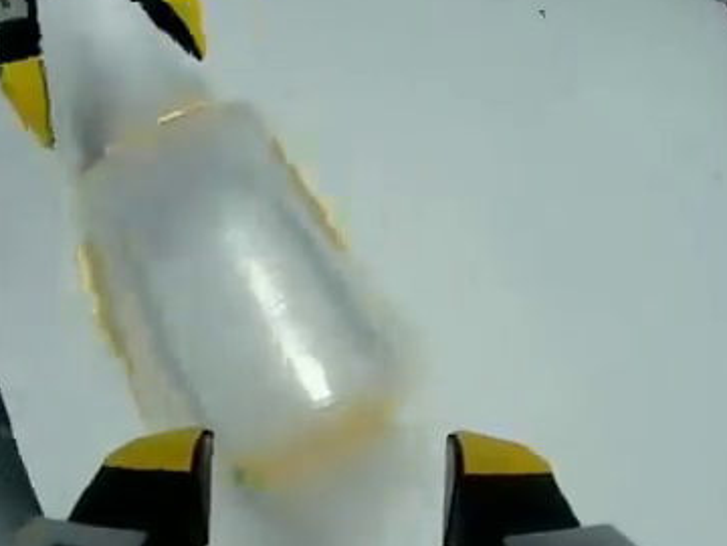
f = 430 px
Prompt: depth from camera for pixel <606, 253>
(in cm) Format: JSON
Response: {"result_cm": 26.4}

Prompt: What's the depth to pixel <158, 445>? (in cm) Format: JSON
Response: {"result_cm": 9.1}

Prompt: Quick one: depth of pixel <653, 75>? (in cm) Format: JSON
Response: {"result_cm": 35.4}

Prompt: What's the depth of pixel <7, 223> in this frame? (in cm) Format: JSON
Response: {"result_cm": 25.1}

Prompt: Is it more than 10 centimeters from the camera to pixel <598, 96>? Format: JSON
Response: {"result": true}

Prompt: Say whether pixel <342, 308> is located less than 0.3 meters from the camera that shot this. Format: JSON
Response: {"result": true}

